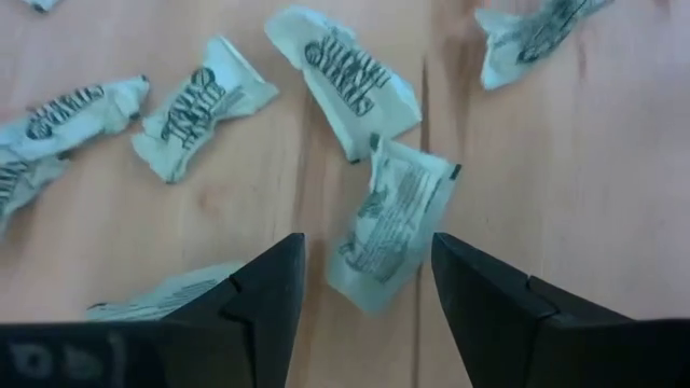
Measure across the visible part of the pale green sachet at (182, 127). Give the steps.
True size ≈ 5.2 cm
Endpoints: (147, 163), (248, 63)
Size in the image = √((248 - 147)² + (163 - 63)²) = 142 px
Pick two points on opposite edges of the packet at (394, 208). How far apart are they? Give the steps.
True size ≈ 5.4 cm
Endpoints: (359, 306), (416, 151)
Size in the image = √((416 - 359)² + (306 - 151)²) = 165 px
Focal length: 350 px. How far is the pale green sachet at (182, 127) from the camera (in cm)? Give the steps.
Distance = focal length × true size / size in the image = 350 × 5.2 / 142 = 12.8 cm
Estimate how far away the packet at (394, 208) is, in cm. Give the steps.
Distance = focal length × true size / size in the image = 350 × 5.4 / 165 = 11.5 cm
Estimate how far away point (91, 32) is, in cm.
15.2
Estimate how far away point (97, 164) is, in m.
0.137
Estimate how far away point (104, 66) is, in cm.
14.7
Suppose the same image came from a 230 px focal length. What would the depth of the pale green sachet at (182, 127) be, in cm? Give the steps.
Distance = focal length × true size / size in the image = 230 × 5.2 / 142 = 8.4 cm
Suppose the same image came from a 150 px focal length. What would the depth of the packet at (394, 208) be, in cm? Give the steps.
Distance = focal length × true size / size in the image = 150 × 5.4 / 165 = 4.9 cm
